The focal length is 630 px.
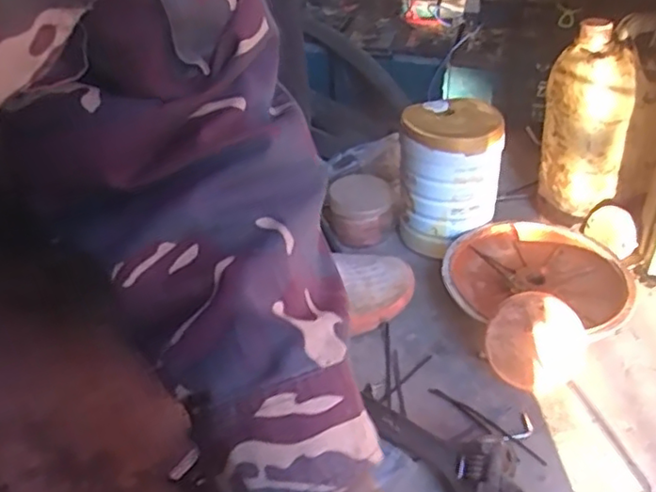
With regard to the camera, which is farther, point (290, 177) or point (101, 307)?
point (101, 307)

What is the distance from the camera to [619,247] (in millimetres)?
773

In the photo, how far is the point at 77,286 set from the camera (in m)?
0.812

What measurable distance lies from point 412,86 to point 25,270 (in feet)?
2.041

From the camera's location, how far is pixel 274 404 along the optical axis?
0.303 m

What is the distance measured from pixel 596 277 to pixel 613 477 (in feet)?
0.801

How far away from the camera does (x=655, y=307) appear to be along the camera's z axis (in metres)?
0.735

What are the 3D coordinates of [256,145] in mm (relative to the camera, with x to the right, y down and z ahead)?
(-37, -54, 344)

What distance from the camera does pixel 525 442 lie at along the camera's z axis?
59.6cm

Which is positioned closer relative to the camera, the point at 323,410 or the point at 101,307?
the point at 323,410

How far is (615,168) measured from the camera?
0.778m

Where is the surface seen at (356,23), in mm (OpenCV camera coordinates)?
(54, -415, 1174)

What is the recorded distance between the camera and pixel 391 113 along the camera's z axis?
40.83 inches

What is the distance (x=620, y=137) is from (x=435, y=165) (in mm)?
246

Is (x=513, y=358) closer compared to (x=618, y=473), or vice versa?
(x=618, y=473)

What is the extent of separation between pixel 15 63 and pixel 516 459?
520 millimetres

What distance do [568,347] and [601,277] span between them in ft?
0.477

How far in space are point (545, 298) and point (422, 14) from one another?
0.712m

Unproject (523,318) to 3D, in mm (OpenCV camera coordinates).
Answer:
(199, 74, 626)

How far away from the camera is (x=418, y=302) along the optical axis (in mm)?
747

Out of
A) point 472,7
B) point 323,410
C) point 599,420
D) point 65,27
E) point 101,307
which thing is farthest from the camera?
point 472,7

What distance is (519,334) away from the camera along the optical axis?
2.067 ft

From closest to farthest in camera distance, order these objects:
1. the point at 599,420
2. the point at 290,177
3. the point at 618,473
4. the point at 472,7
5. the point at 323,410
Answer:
1. the point at 323,410
2. the point at 290,177
3. the point at 618,473
4. the point at 599,420
5. the point at 472,7
